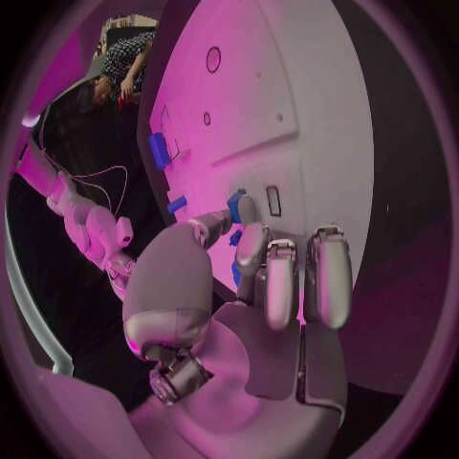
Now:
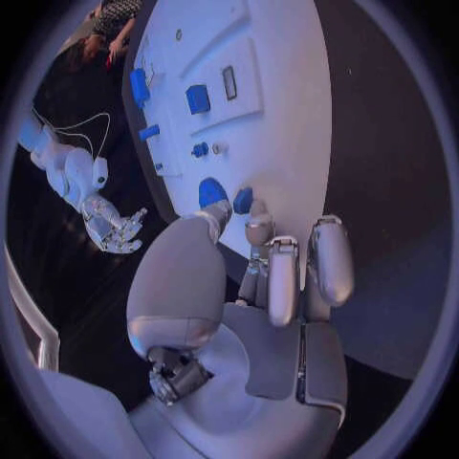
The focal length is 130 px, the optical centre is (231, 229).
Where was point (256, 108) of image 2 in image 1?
[301, 233]
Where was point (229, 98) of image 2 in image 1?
[272, 213]
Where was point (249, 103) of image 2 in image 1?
[293, 227]
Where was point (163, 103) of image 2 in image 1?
[189, 178]
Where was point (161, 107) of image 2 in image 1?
[186, 180]
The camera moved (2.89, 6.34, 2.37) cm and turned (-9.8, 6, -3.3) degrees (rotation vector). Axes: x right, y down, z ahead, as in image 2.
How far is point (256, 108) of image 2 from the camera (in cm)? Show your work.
In image 1: (301, 233)
Lens distortion: too large to triangulate
Depth ≈ 8.3 cm
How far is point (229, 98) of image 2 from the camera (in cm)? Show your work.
In image 1: (272, 213)
Lens distortion: small
With the camera's turn undone = (272, 213) rotated by (9.8, -6, 3.3) degrees = (260, 193)
Disparity in y = 193 − 98 = 95 px
Pixels from centre = 193 − 229 = -36 px
Depth = (focal length × move down − pixels from centre × move ahead) ÷ disparity = (130 × 6.34 − (-36) × 2.37) ÷ 95 = (824.2 − (-85.32)) ÷ 95 = 909.52 ÷ 95 = 9.6 cm
